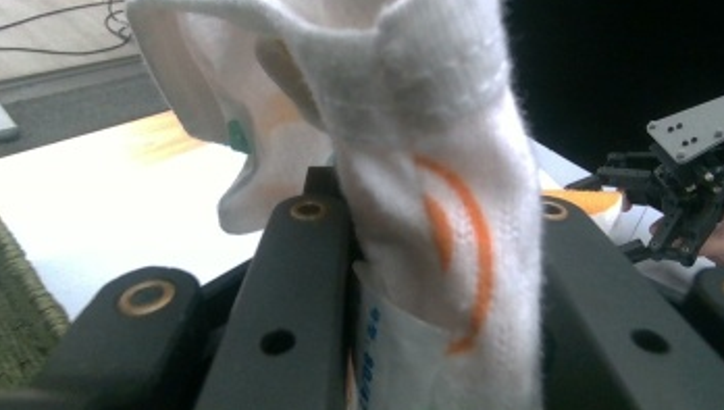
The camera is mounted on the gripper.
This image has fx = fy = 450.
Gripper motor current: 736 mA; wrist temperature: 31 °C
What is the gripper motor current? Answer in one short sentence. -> The gripper motor current is 736 mA.
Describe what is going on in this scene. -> A dark gripper in the foreground is at a piece of white knitted fabric with an orange marking, which looks like a sock. Behind it is a white surface, with more pale fabric hanging to the left. Another black mechanical gripper is visible on the right, near something orange and white.
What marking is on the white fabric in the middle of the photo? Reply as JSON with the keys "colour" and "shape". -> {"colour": "orange", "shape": "curved stripe"}
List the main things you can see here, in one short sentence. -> I can see white fabric with coloured markings, dark gripper fingers, a white surface, a second black gripper, some cables and a green textured material.
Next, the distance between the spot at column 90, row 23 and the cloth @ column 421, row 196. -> Approx. 235.9 centimetres.
